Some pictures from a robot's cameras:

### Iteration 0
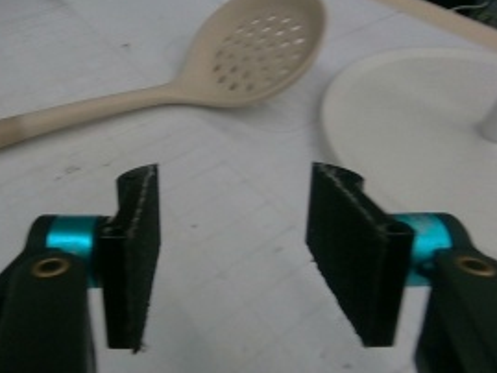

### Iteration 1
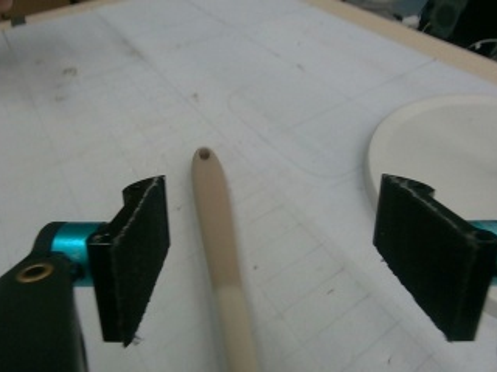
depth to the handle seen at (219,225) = 214 mm
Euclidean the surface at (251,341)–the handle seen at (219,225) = 73 mm
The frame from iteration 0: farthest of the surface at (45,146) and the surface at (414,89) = the surface at (414,89)
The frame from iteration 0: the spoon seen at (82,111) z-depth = 244 mm
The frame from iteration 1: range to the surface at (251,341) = 167 mm
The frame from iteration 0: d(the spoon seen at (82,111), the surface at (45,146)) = 32 mm
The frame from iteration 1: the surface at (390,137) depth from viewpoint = 262 mm
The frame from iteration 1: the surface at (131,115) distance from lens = 308 mm
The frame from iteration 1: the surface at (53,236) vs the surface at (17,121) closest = the surface at (53,236)
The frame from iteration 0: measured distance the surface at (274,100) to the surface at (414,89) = 91 mm
